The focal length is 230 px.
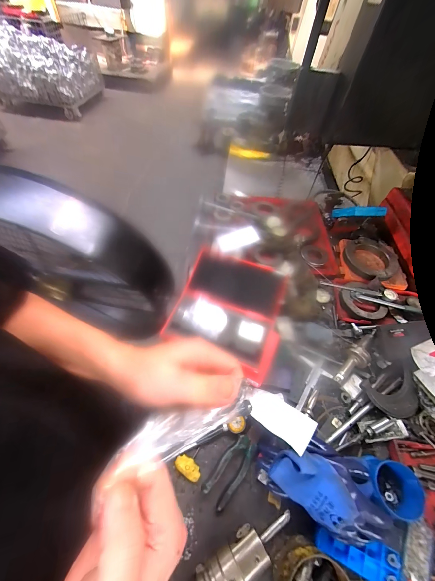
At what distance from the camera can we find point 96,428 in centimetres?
26.2

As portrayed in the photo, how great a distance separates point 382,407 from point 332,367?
128mm

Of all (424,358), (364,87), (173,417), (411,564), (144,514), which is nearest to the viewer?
(144,514)

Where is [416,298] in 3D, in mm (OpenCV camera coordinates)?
(617, 24, 698)

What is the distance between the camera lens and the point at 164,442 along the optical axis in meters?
0.177

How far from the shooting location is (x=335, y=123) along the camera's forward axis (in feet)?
2.924

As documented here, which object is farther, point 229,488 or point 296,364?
point 296,364

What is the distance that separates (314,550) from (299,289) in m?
0.545

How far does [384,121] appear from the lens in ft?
2.742

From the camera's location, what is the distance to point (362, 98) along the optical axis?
2.555 feet

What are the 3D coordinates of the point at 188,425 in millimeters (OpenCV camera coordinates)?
(-24, 113, 189)

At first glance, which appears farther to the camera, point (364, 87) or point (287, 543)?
point (364, 87)

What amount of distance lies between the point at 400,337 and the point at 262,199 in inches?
27.87

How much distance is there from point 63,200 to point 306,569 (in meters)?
0.928

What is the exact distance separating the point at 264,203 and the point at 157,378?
919mm

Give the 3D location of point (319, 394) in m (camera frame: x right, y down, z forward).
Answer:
(0.251, 0.254, 0.552)

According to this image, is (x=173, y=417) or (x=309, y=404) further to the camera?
(x=309, y=404)

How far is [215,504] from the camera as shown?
0.426 m

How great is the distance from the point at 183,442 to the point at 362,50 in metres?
1.118

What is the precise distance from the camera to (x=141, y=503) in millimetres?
158

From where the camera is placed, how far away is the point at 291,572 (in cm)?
35.4

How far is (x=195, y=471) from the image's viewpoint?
1.476 feet

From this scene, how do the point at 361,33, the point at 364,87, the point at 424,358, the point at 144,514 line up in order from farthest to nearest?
the point at 364,87
the point at 361,33
the point at 424,358
the point at 144,514
